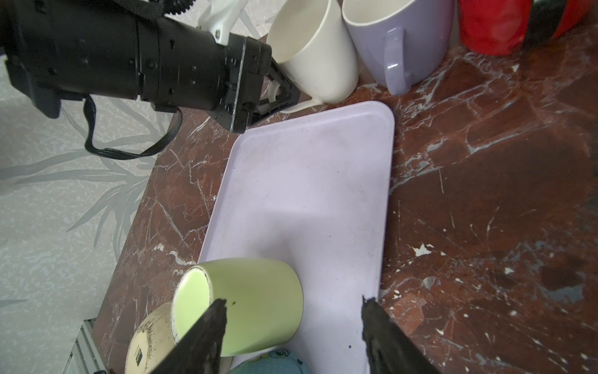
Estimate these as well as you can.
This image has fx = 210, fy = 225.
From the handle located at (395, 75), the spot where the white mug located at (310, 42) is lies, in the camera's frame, 0.07 m to the left, 0.04 m up and 0.02 m forward.
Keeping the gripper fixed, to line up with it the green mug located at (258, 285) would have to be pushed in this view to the right.
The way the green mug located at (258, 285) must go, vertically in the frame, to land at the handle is up.
